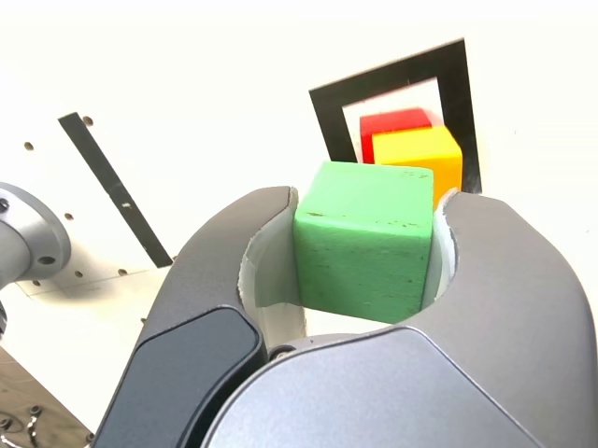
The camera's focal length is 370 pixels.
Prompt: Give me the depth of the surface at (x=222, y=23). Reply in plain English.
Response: The estimated depth of the surface at (x=222, y=23) from the camera is 22.8 centimeters.

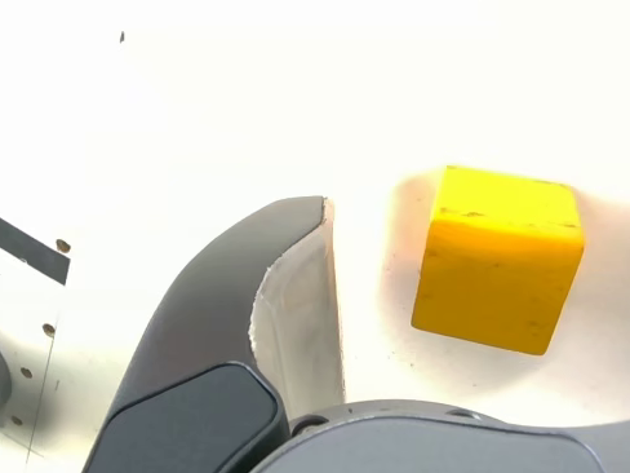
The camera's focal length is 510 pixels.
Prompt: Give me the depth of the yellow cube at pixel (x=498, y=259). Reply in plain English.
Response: The estimated depth of the yellow cube at pixel (x=498, y=259) from the camera is 14.0 centimeters.

